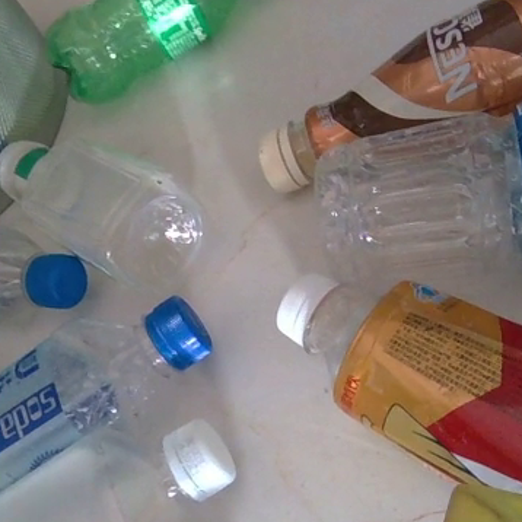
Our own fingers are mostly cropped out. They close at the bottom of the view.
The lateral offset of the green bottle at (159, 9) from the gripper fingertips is 0.020 meters to the left.
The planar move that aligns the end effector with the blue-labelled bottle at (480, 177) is 0.101 meters to the right and 0.023 meters up.
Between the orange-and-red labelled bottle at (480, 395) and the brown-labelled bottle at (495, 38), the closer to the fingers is the orange-and-red labelled bottle.
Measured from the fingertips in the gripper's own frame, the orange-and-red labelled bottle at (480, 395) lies 0.088 meters to the right, 0.030 meters down and 0.076 meters forward.
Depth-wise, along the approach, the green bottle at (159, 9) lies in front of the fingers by 0.320 meters.
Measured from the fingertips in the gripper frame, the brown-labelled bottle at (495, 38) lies 0.117 meters to the right, 0.067 meters up and 0.176 meters forward.
